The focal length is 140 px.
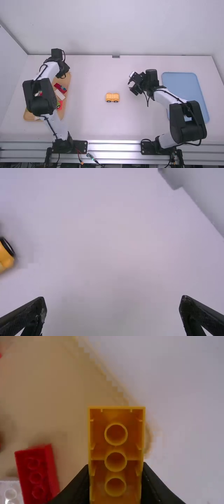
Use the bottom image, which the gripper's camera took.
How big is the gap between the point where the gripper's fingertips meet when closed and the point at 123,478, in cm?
1.5

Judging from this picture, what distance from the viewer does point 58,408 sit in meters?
0.17

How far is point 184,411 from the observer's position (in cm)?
18.2

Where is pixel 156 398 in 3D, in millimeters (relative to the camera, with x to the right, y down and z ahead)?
(54, -30, 178)

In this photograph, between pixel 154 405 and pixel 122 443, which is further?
pixel 154 405

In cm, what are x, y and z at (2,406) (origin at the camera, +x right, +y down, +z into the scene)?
(-13.5, -1.7, 16.2)

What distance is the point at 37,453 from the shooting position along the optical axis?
0.15 metres

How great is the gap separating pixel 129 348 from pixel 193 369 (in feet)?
0.30

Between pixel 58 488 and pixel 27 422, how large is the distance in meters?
0.09

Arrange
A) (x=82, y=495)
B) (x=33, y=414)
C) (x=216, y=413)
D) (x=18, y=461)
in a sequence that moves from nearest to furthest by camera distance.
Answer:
(x=82, y=495)
(x=18, y=461)
(x=33, y=414)
(x=216, y=413)

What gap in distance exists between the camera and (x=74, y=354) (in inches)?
6.59

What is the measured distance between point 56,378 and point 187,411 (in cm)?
17.5

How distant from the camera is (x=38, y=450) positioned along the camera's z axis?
14.6 cm

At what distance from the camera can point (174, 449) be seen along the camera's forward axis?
182 millimetres

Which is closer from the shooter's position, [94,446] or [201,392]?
[94,446]

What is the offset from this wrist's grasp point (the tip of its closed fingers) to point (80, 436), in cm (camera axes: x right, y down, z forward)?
(-4.3, -1.6, 7.5)

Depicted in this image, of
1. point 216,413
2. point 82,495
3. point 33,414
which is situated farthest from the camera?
point 216,413

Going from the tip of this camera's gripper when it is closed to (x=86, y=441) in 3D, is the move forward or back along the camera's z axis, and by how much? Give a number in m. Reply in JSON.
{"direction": "forward", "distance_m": 0.076}

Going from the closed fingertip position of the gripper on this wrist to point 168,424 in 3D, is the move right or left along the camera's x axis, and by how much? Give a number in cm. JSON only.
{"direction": "right", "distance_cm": 7.0}

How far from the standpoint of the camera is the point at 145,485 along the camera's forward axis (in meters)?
0.07

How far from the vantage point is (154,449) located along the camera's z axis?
18.0 cm

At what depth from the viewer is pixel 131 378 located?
0.17m

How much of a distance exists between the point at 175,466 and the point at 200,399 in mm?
98

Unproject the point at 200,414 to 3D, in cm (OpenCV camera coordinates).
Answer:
(11.6, -0.9, 18.4)

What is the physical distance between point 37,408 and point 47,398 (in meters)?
0.02

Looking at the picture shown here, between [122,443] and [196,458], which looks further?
[196,458]

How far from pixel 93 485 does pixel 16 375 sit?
163 millimetres
